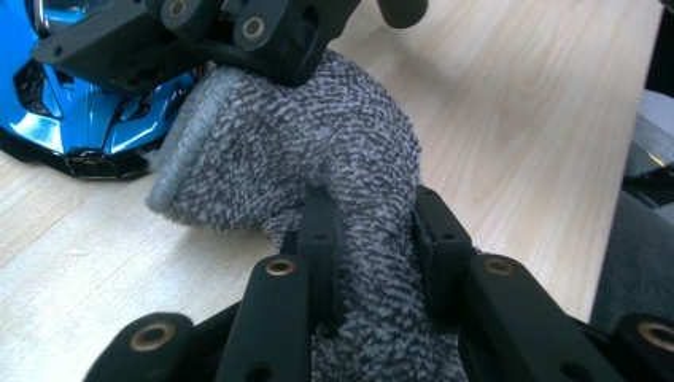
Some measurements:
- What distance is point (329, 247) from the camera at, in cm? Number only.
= 6.9
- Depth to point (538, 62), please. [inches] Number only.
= 8.5
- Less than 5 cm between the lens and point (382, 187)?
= no
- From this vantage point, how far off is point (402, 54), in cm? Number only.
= 18.5
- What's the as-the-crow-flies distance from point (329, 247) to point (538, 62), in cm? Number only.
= 21.7
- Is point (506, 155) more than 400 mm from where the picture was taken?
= no
